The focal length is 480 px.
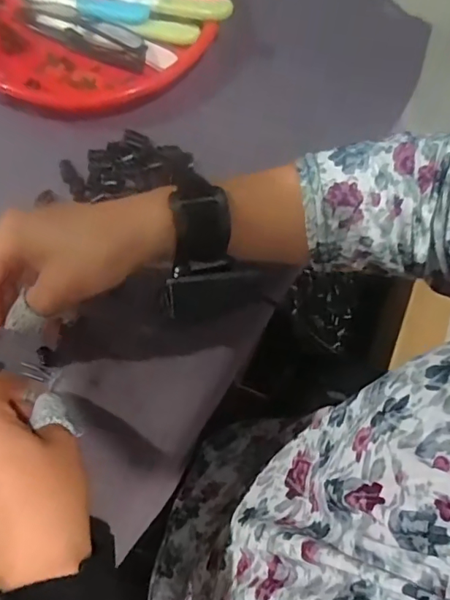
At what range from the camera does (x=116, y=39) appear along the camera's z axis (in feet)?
1.564

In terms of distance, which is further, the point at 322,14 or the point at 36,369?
the point at 322,14

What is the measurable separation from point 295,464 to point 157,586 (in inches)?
7.10

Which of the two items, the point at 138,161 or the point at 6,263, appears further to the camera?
the point at 138,161

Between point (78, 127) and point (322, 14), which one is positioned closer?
point (78, 127)

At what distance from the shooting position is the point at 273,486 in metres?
0.308

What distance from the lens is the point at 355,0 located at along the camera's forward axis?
547 millimetres

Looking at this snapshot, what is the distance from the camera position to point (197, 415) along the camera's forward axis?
14.00 inches

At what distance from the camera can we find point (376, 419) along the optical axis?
24.0cm

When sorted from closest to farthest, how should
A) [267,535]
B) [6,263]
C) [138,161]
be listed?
1. [267,535]
2. [6,263]
3. [138,161]

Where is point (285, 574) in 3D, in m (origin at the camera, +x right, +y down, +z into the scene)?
(0.032, 0.145, 0.241)

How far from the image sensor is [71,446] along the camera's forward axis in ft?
0.859

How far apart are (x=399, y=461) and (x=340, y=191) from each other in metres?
0.173

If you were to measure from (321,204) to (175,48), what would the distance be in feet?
0.918

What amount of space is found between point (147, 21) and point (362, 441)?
454 mm

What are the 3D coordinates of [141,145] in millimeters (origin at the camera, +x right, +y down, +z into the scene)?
(-76, -135, 447)

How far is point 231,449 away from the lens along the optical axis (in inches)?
17.09

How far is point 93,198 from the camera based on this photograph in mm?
428

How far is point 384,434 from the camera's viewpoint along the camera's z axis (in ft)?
0.743

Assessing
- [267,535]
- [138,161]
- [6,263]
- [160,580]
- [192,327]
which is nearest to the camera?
[267,535]

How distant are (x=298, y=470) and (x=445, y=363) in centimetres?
11.7

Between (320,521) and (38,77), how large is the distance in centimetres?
45.2

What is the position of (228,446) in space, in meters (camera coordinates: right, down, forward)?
(0.003, 0.138, 0.438)
